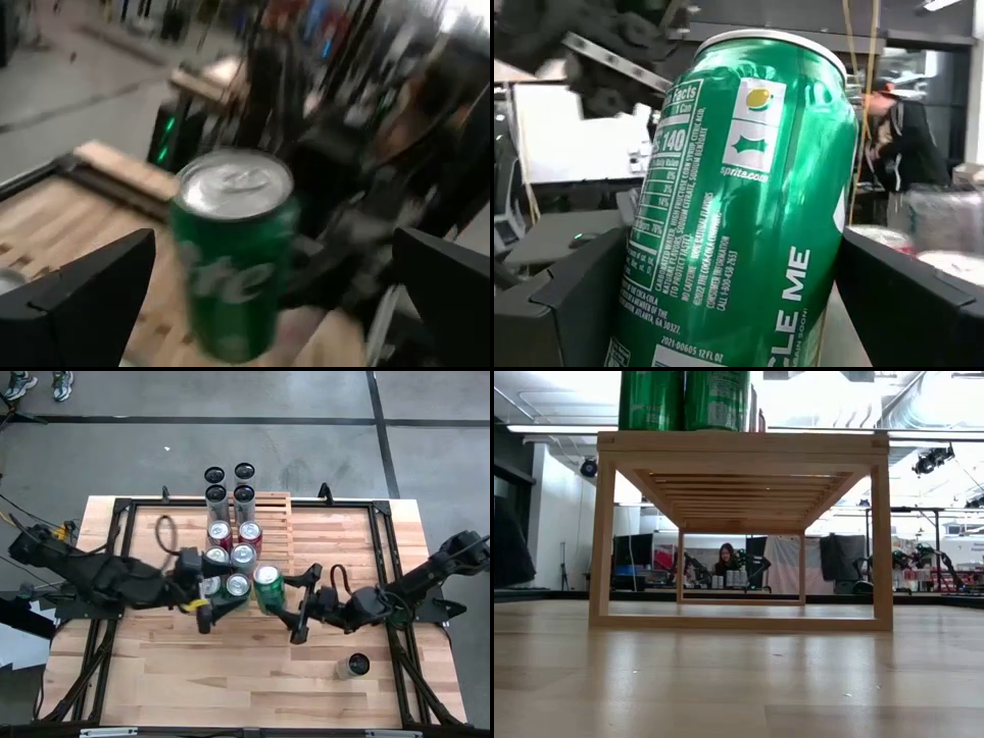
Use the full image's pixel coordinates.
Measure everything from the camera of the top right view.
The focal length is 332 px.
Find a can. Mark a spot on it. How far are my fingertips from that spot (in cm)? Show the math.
Where the fingertips would meet: at (736, 238), depth: about 10.9 cm
Can: at (741, 204), depth: about 7.7 cm
Ahead = object depth - fingertip depth = 7.7 - 10.9 = -3.2 cm
Right of the fingertips: about -0.2 cm
Down from the fingertips: about -1.3 cm
Straight-line distance = sqrt(ahead^2 + right^2 + down^2) = sqrt((-3.2)^2 + (-0.2)^2 + (-1.3)^2) = 3.5 cm
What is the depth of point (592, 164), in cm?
305.8
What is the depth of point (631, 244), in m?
0.090
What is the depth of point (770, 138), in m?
0.079
